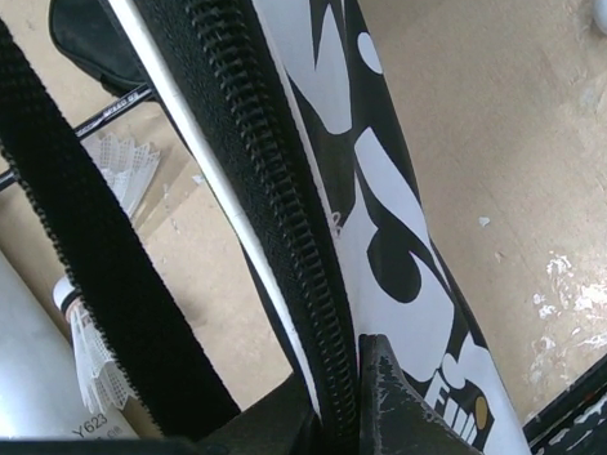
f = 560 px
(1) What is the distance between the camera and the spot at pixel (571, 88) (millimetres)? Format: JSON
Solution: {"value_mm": 268}
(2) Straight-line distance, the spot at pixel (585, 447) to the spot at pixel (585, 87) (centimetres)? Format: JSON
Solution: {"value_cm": 19.2}
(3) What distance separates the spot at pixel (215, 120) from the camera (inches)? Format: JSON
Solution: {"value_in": 3.0}
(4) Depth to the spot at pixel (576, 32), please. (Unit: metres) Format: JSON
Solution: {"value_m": 0.265}
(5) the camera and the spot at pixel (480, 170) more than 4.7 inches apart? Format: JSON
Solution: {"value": true}
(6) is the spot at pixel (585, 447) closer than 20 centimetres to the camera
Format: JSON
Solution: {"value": false}
